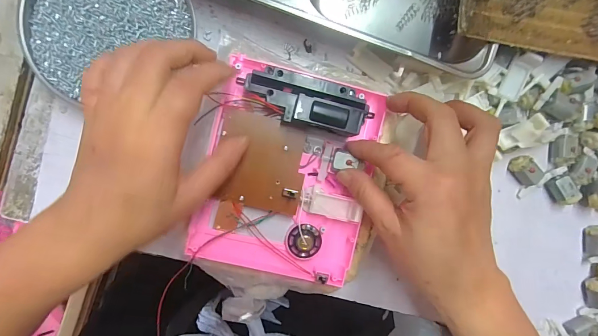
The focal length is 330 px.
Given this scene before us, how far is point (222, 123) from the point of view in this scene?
25.8 cm

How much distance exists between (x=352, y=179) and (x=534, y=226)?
214 millimetres

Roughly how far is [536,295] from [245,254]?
0.296 meters

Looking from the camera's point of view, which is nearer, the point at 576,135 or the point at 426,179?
the point at 426,179

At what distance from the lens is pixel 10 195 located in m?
0.285

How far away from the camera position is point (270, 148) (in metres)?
0.264

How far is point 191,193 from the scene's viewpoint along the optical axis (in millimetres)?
216

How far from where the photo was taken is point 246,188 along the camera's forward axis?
264mm

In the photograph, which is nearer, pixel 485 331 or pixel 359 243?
pixel 485 331

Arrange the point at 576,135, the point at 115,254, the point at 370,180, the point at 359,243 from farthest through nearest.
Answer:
the point at 576,135
the point at 359,243
the point at 370,180
the point at 115,254

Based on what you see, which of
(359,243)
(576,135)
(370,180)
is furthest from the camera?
(576,135)

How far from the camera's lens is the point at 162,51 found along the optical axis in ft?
0.653

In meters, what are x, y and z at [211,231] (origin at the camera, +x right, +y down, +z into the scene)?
(-0.072, 0.053, 0.266)

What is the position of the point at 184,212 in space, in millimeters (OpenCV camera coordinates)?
(-77, 30, 218)

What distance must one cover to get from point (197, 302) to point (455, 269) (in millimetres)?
273

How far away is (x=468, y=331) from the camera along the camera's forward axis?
0.690 feet

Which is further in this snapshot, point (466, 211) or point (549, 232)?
point (549, 232)

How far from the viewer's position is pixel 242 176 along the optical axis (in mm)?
263

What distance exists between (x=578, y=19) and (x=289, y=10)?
0.241 metres

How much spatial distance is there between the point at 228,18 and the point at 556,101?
30.3cm

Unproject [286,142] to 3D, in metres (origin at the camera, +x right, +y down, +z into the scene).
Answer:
(-0.010, -0.021, 0.266)

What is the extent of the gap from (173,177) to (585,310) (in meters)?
0.408

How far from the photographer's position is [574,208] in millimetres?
330
